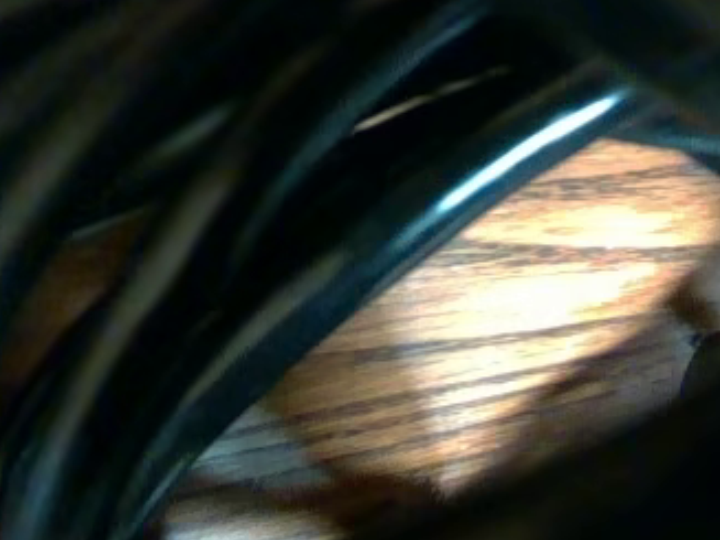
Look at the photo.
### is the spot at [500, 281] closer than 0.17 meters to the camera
yes

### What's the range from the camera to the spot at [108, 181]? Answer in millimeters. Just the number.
53

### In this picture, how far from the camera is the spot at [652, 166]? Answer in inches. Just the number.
2.9

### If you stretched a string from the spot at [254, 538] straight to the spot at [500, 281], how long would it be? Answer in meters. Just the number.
0.042

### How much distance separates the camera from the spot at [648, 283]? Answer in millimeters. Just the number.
85

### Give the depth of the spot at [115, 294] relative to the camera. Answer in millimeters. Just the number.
58

